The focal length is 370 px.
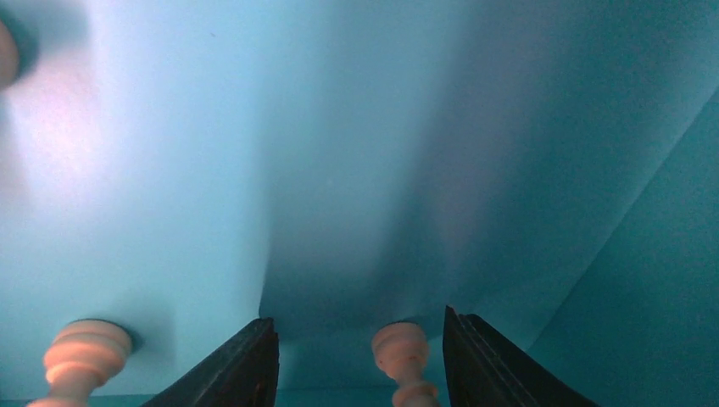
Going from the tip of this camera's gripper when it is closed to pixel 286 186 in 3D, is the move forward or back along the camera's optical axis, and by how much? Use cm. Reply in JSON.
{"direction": "back", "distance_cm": 2.1}

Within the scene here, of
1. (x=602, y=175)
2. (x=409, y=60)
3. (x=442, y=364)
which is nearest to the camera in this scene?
(x=409, y=60)

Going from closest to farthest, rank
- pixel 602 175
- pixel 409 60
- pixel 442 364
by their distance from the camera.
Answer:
1. pixel 409 60
2. pixel 602 175
3. pixel 442 364

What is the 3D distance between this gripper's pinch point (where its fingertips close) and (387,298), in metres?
0.011

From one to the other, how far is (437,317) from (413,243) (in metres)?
0.029

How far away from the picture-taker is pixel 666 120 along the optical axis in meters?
0.079

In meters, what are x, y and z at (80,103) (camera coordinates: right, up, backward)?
(-0.047, 0.017, -0.060)

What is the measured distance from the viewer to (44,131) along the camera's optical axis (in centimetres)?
6.1

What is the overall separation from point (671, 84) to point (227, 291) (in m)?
0.107

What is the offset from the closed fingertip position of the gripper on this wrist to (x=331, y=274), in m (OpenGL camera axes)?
(-0.009, 0.017, 0.006)

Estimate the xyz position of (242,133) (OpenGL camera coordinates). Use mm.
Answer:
(-22, 14, -67)

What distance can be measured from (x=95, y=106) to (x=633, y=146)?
10.8 centimetres

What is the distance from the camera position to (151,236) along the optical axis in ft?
0.253

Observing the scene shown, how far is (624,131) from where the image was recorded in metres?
0.079

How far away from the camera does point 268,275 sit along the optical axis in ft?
0.284

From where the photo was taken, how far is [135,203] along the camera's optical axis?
0.072m

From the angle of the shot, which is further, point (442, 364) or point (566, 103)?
point (442, 364)

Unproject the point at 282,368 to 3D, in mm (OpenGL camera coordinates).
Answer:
(-23, -47, -106)

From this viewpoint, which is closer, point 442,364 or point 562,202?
point 562,202

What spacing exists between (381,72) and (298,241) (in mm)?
40

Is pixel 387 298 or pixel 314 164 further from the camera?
pixel 387 298

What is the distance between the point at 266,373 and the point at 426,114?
0.224ft

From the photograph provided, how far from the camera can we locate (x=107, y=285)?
8.2cm

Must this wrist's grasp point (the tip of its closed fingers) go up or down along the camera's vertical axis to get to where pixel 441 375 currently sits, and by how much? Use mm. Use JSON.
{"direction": "down", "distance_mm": 21}

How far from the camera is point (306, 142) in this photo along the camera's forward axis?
70 mm

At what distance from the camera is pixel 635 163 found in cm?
8.3
